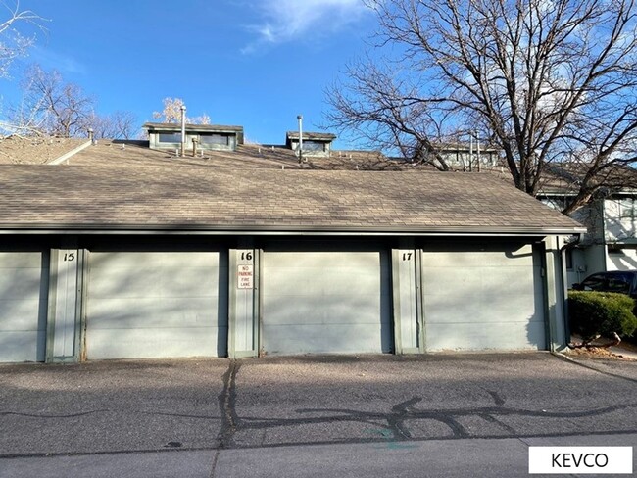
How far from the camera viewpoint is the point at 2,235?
798cm

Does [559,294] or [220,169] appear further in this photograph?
[220,169]

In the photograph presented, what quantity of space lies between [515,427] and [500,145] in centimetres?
1297

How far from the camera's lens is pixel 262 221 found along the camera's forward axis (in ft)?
26.9

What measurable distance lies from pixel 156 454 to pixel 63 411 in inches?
75.9

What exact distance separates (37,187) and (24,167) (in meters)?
2.10

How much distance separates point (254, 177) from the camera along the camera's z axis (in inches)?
445

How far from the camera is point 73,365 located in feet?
25.8

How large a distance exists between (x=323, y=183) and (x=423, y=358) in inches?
186

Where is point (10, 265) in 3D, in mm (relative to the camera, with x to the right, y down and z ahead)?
(-5467, 478, 8227)

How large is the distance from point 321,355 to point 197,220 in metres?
3.32

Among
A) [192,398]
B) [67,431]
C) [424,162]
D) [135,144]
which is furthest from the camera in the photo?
[135,144]

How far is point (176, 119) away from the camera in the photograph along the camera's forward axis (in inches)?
1528

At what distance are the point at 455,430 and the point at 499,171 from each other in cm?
1767

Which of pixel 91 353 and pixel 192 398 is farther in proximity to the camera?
pixel 91 353

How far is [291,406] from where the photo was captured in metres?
5.68

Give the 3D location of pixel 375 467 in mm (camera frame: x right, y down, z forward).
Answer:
(492, 1964, 3980)

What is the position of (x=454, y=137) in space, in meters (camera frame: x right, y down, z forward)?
(4.98, -3.72, 17.02)

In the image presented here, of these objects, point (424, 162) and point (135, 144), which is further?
point (135, 144)

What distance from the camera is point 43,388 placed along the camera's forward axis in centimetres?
649

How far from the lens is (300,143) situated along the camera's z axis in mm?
22281

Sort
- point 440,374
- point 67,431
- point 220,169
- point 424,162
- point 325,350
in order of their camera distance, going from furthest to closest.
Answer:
point 424,162 → point 220,169 → point 325,350 → point 440,374 → point 67,431

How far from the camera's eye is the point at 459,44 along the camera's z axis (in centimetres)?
1565
